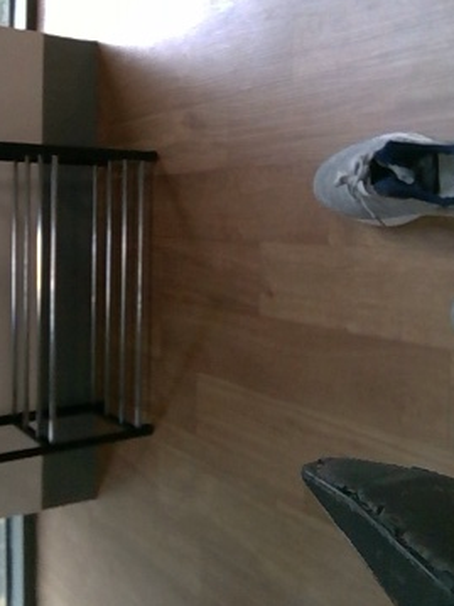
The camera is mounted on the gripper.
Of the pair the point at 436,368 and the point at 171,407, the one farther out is the point at 171,407.
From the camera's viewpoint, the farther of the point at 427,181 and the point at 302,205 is the point at 302,205.
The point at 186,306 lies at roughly 1.051 m from the camera.
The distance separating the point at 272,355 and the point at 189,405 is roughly 0.221 m.
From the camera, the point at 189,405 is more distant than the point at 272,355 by 0.164 m.
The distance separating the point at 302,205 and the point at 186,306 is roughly 0.298 m.
